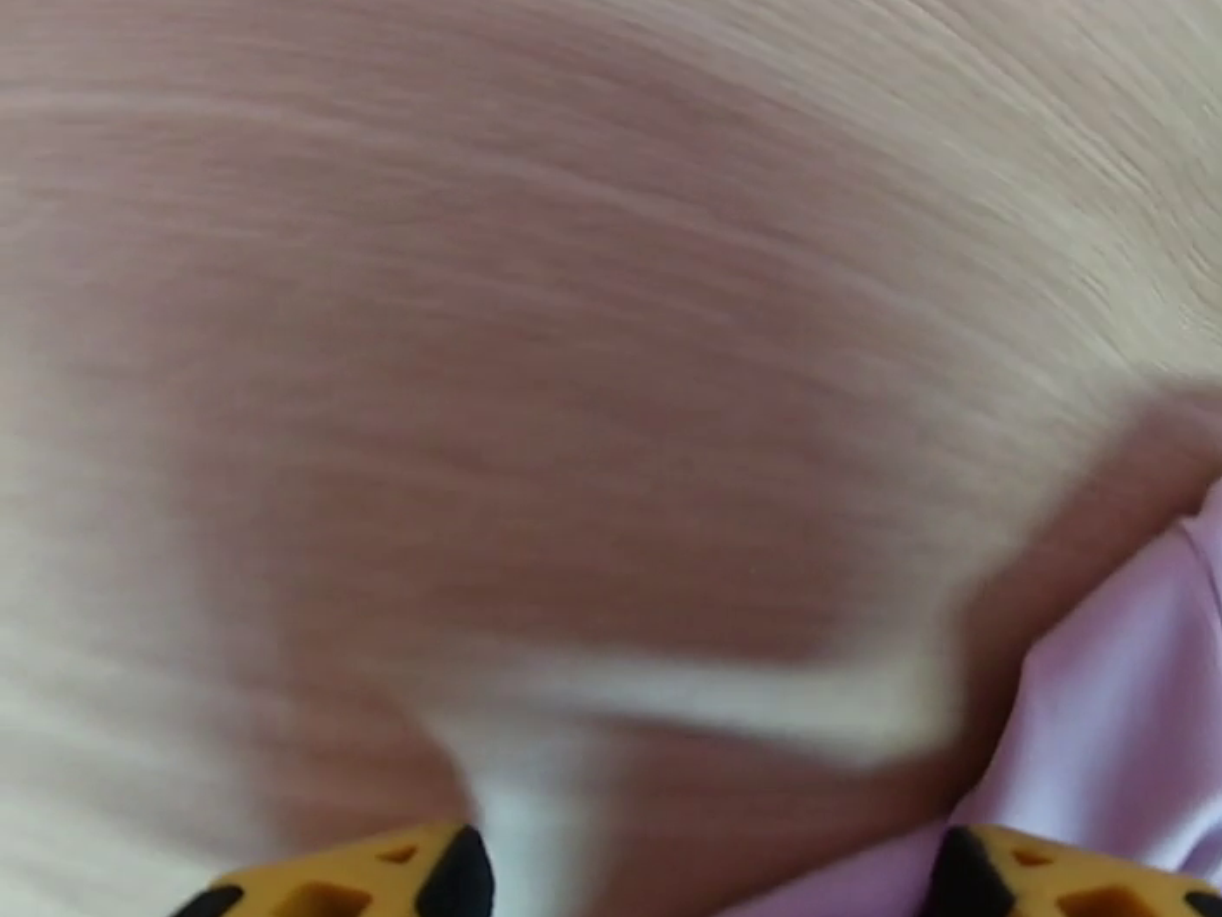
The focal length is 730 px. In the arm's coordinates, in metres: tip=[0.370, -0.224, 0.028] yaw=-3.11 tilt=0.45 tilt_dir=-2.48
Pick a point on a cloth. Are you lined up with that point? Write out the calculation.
Cloth: pixel (1181, 652)
Where the gripper would land: (677, 792)
Error right in the image: about 0.092 m
Error up in the image: about 0.015 m
Image right, in the arm's axes = (cos(yaw), sin(yaw)) = (cos(-3.11), sin(-3.11)) = (-1.000, -0.032)
Image up, in the arm's axes = (-sin(yaw), cos(yaw)) = (0.032, -1.000)
Move = error right * image right + error up * image up = 0.092 * (-1.000, -0.032) + 0.015 * (0.032, -1.000) = (-0.092, -0.018) m
Target = tip + move = (0.370, -0.224) + (-0.092, -0.018) = (0.278, -0.242) m
Distance to move = sqrt((-0.092)^2 + (-0.018)^2) = 0.094 m
Lined up (within 0.02 m)? 0.094 >= 0.02, so no
